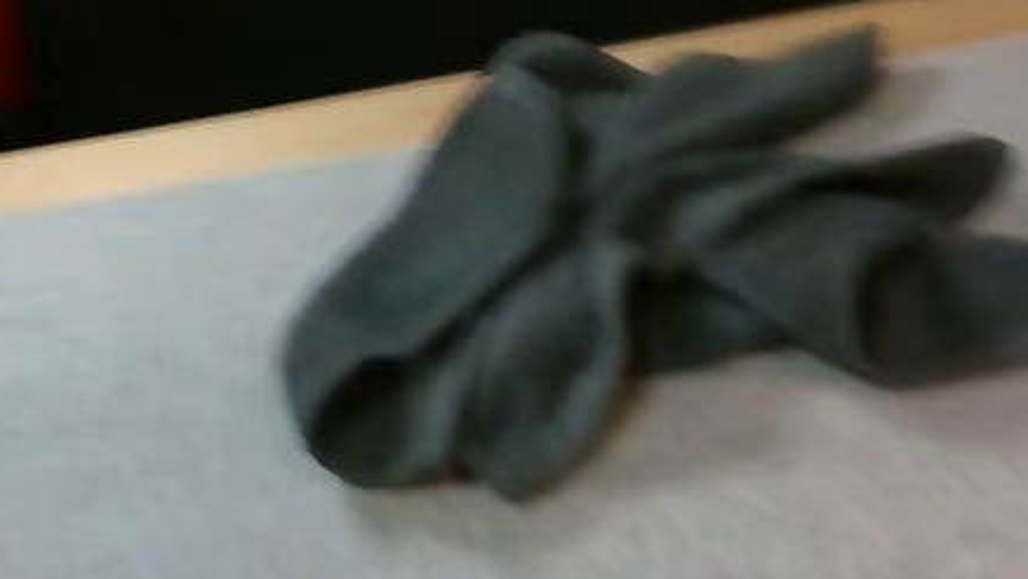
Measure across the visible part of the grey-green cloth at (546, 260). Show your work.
Actual span ≈ 29.0 cm
Endpoints: (292, 330), (994, 139)
Apparent span = sqrt((994 - 292)^2 + (330 - 139)^2) = 728 px
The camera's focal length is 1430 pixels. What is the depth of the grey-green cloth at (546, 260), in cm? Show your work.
Distance from the camera = focal length * actual span / apparent span = 1430 * 29.0 / 728 = 57.0 cm
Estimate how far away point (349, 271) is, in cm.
63.5
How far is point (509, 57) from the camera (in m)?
0.693
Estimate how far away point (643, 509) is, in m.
0.535
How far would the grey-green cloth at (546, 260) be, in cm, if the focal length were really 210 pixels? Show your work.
Distance from the camera = focal length * actual span / apparent span = 210 * 29.0 / 728 = 8.4 cm
